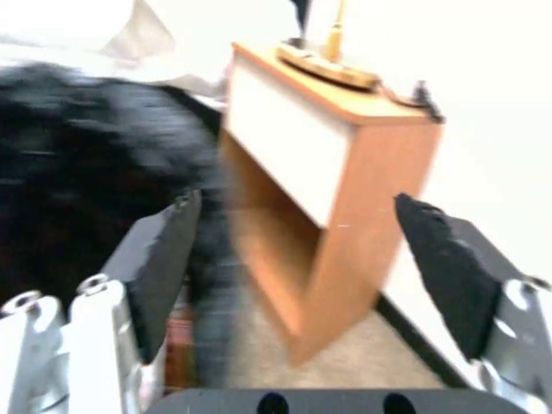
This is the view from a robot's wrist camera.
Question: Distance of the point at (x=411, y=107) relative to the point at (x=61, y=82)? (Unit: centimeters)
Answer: Approx. 57.8 centimetres

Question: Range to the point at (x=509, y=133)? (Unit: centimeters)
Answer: Approx. 54.9 centimetres

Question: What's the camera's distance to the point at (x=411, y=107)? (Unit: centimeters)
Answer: Approx. 57.4 centimetres

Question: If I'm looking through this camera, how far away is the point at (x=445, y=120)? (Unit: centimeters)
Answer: Approx. 63.5 centimetres

